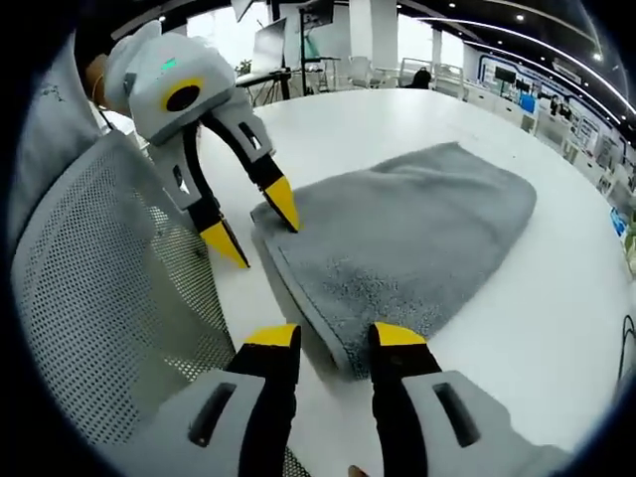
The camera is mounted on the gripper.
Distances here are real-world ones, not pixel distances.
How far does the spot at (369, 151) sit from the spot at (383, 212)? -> In the real scene, the spot at (383, 212) and the spot at (369, 151) are separated by 16.2 centimetres, point to point.
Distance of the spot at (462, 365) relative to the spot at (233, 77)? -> The straight-line distance between the spot at (233, 77) and the spot at (462, 365) is 25.2 centimetres.
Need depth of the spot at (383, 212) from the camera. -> The camera is separated from the spot at (383, 212) by 18.6 centimetres.
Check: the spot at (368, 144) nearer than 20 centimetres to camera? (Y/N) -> N
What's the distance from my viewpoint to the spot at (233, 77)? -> The spot at (233, 77) lies at roughly 9.8 centimetres from the camera.
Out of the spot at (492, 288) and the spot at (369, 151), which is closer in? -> Weighing the spot at (492, 288) against the spot at (369, 151) for camera distance, the nearer is the spot at (492, 288).
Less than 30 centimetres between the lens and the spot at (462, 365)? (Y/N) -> Y
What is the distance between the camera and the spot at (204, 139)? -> In camera coordinates, the spot at (204, 139) has a depth of 44.5 centimetres.
